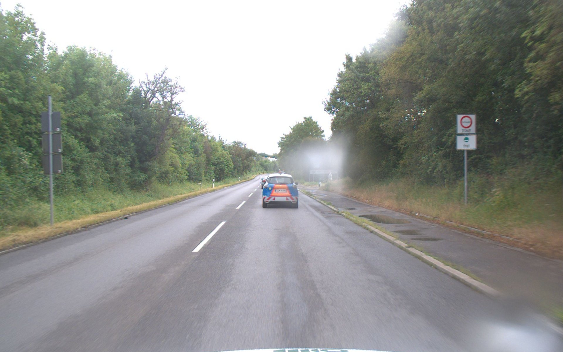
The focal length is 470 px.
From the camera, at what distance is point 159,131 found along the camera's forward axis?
35.0 m

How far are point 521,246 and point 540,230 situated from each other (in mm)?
582

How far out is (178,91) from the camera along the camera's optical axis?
34.4 m

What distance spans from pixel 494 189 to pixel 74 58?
912 inches

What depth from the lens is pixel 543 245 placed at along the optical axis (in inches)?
360

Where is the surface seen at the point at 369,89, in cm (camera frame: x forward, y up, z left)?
(2888, 486, -511)

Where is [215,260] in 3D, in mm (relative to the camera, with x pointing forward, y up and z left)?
(8455, -1480, 1261)

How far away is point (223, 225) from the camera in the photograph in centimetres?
1406

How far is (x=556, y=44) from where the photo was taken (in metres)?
8.05

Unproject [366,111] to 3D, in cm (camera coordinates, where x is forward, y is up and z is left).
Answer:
(3103, 386, -524)

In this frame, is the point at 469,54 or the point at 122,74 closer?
the point at 469,54

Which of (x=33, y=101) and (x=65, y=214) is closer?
(x=65, y=214)

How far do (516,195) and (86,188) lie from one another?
71.3ft

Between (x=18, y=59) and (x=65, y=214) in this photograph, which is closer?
(x=65, y=214)

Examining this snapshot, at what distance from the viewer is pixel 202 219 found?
16.7 meters

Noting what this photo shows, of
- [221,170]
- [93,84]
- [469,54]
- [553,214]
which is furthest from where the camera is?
[221,170]

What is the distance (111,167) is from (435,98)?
70.3 ft

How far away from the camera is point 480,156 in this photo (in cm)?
1801

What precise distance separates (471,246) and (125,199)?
21316 millimetres

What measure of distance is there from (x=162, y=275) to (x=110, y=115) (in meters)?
22.2

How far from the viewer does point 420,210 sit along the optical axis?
663 inches

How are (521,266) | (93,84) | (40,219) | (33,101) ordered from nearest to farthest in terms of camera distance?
(521,266)
(40,219)
(33,101)
(93,84)

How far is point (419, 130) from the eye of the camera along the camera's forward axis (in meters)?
20.0
